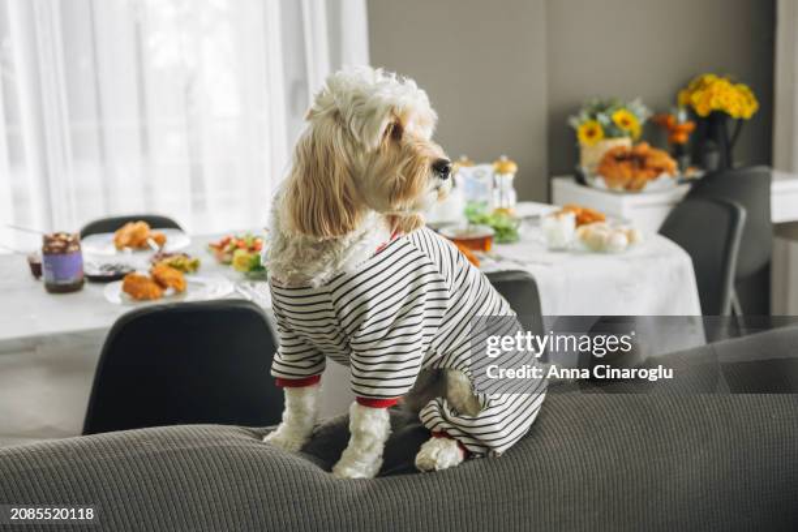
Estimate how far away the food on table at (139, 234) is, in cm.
283.0
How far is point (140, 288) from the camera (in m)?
2.261
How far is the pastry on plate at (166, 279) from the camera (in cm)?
231.1
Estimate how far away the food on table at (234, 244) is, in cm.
268.8
